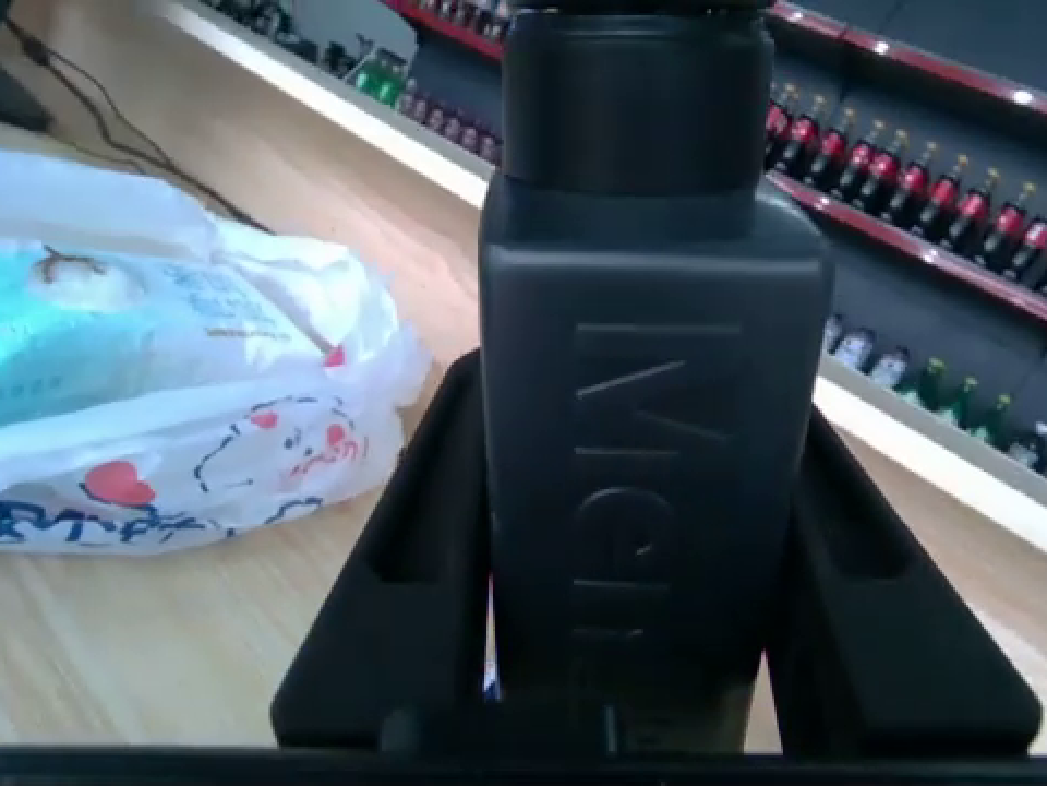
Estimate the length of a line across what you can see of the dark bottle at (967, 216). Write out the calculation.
Actual size ≈ 24.1 cm
Opposite edges: (951, 250), (992, 168)
Size in pixels = sqrt((992 - 951)^2 + (250 - 168)^2) = 92 px
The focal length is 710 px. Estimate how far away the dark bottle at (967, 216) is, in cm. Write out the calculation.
Depth = focal length * actual size / size in pixels = 710 * 24.1 / 92 = 186.0 cm
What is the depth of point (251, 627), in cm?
27.6
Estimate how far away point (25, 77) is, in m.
0.80
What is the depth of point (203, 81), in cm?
77.8
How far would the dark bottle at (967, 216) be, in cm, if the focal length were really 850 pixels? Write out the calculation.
Depth = focal length * actual size / size in pixels = 850 * 24.1 / 92 = 222.7 cm
